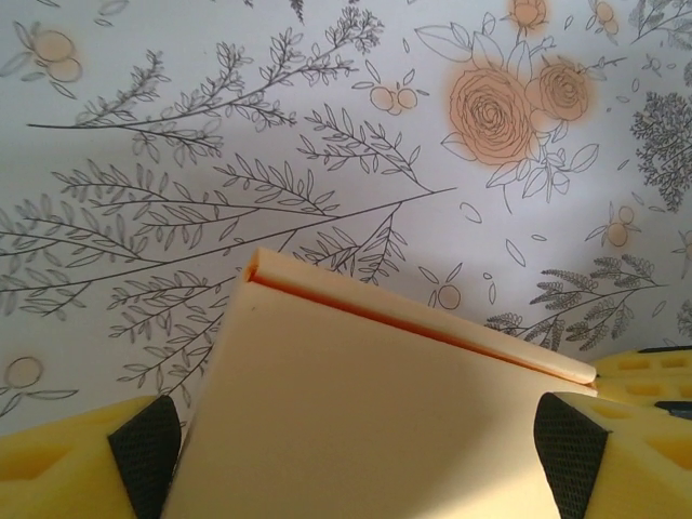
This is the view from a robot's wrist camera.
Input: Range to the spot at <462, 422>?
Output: 108 mm from the camera.
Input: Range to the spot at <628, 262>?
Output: 184 mm from the camera.
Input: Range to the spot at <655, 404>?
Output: 125 mm from the camera.
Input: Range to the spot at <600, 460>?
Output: 71 mm from the camera.
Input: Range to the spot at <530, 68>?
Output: 180 mm from the camera.
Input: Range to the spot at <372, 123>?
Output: 154 mm from the camera.
